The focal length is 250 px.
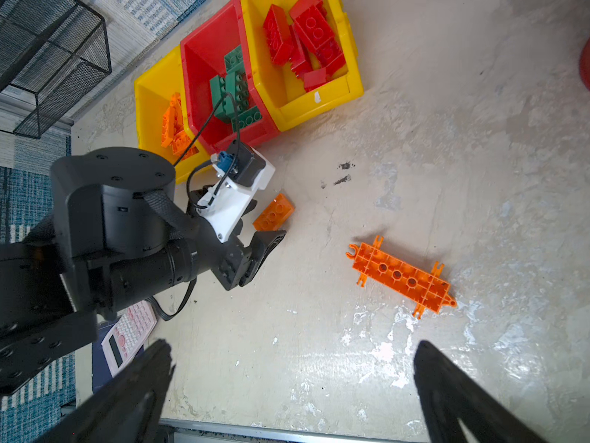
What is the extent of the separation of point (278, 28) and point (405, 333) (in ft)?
1.277

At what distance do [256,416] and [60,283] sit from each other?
0.314 meters

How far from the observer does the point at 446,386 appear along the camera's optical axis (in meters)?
0.077

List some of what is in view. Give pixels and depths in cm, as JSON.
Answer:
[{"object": "pink calculator", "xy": [128, 333], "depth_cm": 48.2}]

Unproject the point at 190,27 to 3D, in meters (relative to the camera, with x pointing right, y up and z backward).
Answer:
(-0.212, 0.369, -0.500)

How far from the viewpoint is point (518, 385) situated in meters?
0.241

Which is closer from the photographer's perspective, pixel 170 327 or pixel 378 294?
pixel 378 294

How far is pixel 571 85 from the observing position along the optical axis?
239mm

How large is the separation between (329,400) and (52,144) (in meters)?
0.959

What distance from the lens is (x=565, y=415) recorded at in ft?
0.739

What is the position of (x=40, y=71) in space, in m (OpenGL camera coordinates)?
(-0.609, 0.336, -0.584)

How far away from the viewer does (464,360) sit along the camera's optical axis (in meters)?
0.260

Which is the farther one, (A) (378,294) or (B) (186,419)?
(B) (186,419)

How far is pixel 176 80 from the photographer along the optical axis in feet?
1.453

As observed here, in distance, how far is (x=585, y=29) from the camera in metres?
0.237

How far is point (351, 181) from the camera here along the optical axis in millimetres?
328

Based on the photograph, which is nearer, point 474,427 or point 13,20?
point 474,427

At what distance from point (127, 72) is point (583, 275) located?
2.822 feet
